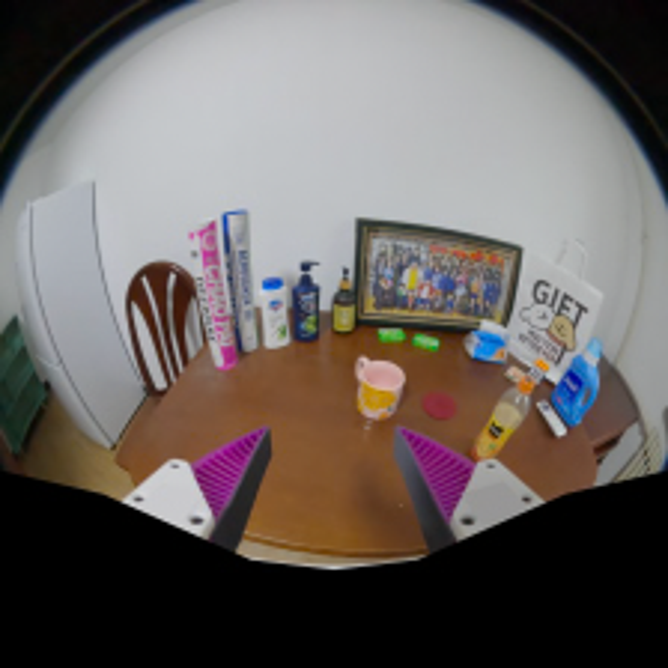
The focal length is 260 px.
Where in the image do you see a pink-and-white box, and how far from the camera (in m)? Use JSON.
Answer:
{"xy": [219, 290], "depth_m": 0.567}

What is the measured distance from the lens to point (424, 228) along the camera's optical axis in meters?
0.75

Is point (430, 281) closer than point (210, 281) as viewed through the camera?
No

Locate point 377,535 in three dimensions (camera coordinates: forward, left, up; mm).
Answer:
(324, -68, -332)

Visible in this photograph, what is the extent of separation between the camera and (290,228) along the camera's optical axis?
847 mm

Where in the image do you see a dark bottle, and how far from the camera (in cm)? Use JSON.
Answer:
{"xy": [305, 305], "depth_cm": 73.4}

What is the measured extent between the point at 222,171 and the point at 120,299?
2.982 ft

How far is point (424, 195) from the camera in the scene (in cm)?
75.2

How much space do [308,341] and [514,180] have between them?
0.96 meters

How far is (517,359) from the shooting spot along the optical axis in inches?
29.47

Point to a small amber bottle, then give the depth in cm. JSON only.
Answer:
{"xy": [344, 305], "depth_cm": 78.6}

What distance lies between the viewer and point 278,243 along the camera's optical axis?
87.6 centimetres

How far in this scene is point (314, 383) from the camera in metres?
0.65

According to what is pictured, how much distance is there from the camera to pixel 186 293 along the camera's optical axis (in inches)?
37.25

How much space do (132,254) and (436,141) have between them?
1.35 m

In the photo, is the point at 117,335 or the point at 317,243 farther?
the point at 117,335

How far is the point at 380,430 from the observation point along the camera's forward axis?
52.6 cm

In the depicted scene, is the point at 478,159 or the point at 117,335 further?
the point at 117,335

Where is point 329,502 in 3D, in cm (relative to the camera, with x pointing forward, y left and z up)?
(38.2, 1.1, -29.4)

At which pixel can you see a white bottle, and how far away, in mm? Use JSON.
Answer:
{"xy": [272, 314], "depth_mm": 708}

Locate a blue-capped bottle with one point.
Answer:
(577, 383)

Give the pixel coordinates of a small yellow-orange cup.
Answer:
(380, 386)

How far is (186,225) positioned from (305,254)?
0.51 m
